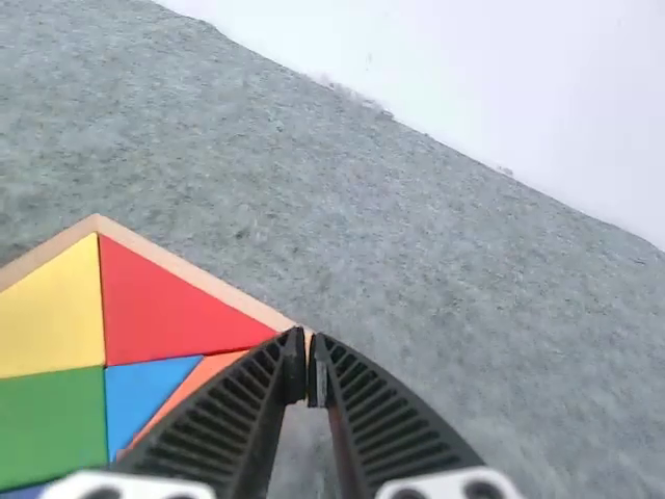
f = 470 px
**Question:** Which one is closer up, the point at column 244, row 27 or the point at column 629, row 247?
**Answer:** the point at column 629, row 247

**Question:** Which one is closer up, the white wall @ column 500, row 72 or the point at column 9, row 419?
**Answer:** the point at column 9, row 419

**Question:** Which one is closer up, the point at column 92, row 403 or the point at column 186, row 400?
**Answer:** the point at column 186, row 400

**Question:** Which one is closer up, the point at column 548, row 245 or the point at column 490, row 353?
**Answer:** the point at column 490, row 353

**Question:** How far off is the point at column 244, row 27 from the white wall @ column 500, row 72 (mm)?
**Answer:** 214 millimeters

